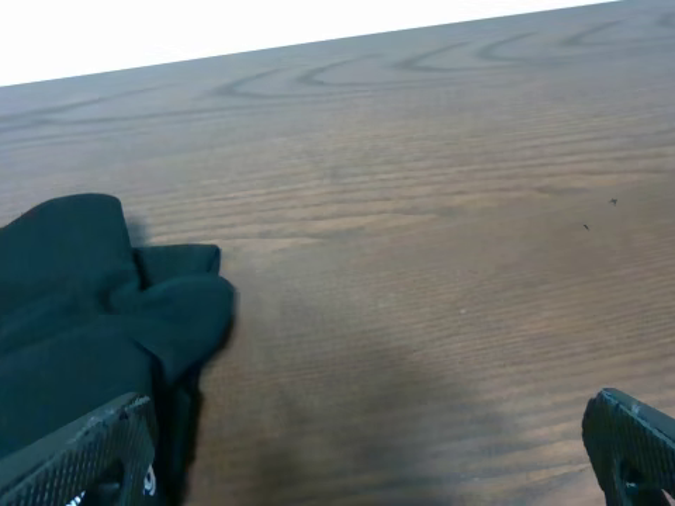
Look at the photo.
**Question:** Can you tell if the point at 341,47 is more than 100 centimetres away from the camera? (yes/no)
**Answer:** no

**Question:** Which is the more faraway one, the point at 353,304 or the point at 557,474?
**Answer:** the point at 353,304

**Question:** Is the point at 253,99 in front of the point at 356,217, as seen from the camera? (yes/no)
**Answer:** no

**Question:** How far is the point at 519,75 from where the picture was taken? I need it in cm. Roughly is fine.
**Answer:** approximately 46 centimetres

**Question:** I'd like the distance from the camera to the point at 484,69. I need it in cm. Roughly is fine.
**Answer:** approximately 48 centimetres

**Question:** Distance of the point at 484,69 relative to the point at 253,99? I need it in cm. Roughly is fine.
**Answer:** approximately 25 centimetres

